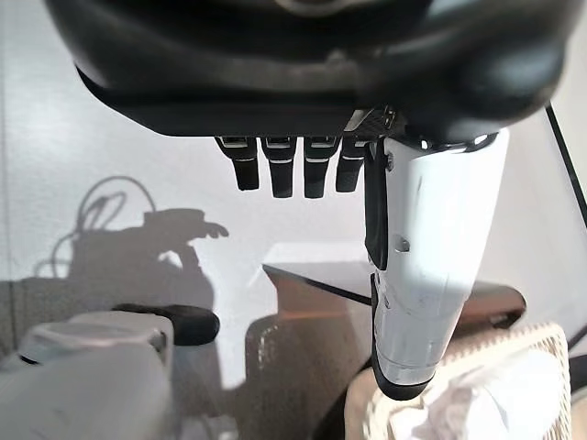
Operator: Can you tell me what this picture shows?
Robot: A close-up from a robot-mounted camera shows a black and white robotic hand with its fingers pointing down, in front of a pale surface with shadows, a brown object and a light-coloured basket.
Operator: Which is at a greater distance from the camera, the surface at <524, 425> or the surface at <66, 112>?
Robot: In this photo, of the surface at <524, 425> and the surface at <66, 112>, the more distant one is the surface at <66, 112>.
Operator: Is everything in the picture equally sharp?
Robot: No, the nearest parts are blurry.
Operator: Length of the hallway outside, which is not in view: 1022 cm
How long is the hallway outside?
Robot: 1022 cm
Operator: What distance separates the point near <110, 137> from the camera in millimetres?
Robot: The point near <110, 137> appears at a camera distance of 523 mm.
